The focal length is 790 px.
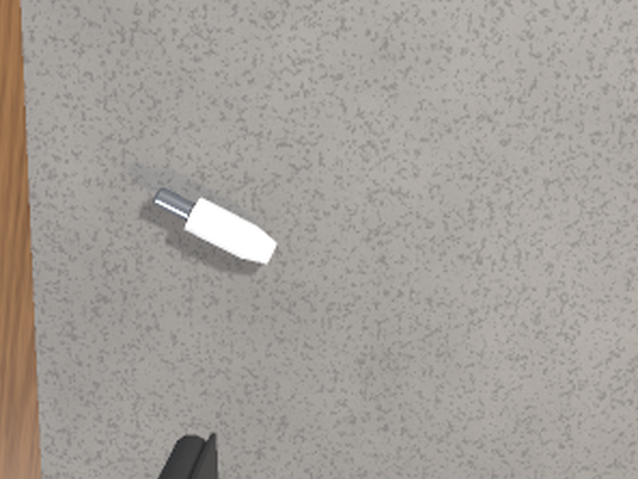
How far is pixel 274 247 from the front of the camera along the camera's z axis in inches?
8.73

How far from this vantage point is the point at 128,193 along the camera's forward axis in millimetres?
229

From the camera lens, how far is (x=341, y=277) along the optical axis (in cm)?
23.0

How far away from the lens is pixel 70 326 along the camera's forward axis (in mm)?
238

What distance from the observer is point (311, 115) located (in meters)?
0.221

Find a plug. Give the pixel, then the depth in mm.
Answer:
(218,227), 219 mm

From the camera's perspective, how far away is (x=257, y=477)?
9.66 inches

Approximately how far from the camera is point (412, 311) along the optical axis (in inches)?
9.08
